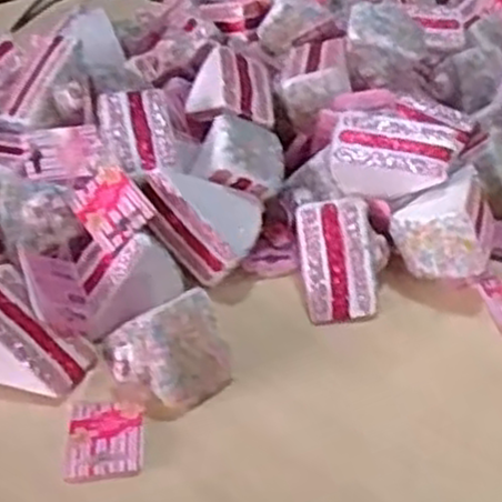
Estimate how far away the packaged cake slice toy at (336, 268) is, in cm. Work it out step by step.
Edges: (329, 199), (346, 322)
Actual size: about 8.9 cm
Apparent size = sqrt((346 - 329)^2 + (322 - 199)^2) = 124 px
Focal length: about 870 px
Distance from the camera = focal length * actual size / apparent size = 870 * 8.9 / 124 = 62.4 cm
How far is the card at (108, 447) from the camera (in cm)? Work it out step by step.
Edges: (102, 402), (102, 479)
Actual size: about 4.6 cm
Apparent size = 479 - 402 = 77 px
Distance from the camera = focal length * actual size / apparent size = 870 * 4.6 / 77 = 52.0 cm
